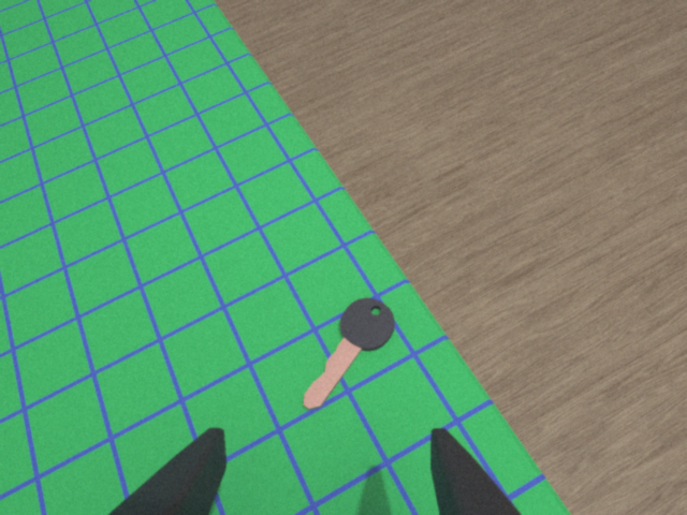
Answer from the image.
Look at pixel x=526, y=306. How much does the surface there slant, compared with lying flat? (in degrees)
0
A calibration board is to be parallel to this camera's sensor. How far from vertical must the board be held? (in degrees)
59
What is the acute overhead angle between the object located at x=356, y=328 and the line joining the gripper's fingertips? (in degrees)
64
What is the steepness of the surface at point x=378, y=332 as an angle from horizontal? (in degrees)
0
